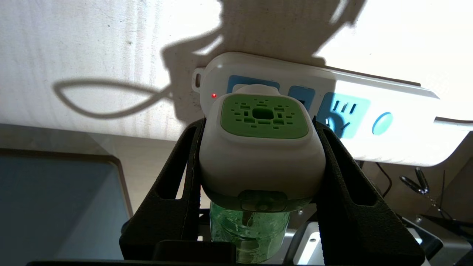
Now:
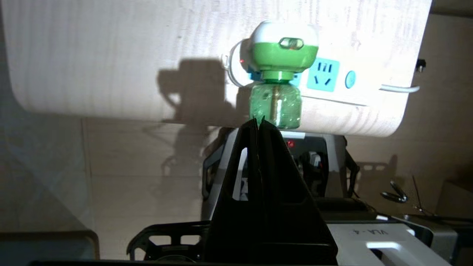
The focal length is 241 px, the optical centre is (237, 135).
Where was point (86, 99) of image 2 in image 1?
[27, 118]
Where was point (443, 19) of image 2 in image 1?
out of view
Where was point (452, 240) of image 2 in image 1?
[462, 253]
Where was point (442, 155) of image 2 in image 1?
out of view
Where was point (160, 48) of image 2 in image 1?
[105, 58]
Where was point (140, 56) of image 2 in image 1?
[79, 68]
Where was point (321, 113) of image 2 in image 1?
hidden
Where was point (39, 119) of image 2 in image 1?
hidden
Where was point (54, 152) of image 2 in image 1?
hidden
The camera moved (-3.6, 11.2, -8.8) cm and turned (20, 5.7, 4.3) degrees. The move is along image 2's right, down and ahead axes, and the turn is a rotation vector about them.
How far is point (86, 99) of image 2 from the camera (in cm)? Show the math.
In image 1: (27, 118)
Lens distortion: small
Without the rotation = (27, 118) rotated by (-20, -5.7, -4.3) degrees = (-30, 227)
Parallax in y = 227 - 99 = 128 px
Pixels from centre = 227 - 135 = 92 px
Depth = (focal length * move down - pixels from centre * move ahead) / parallax = (241 * 11.2 - 92 * (-8.8)) / 128 = (2699.2 - (-809.6)) / 128 = 3508.8 / 128 = 27.4 cm
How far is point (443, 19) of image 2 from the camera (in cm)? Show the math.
In image 1: out of view, so can't triangulate
Depth by eye ~ 99.3 cm
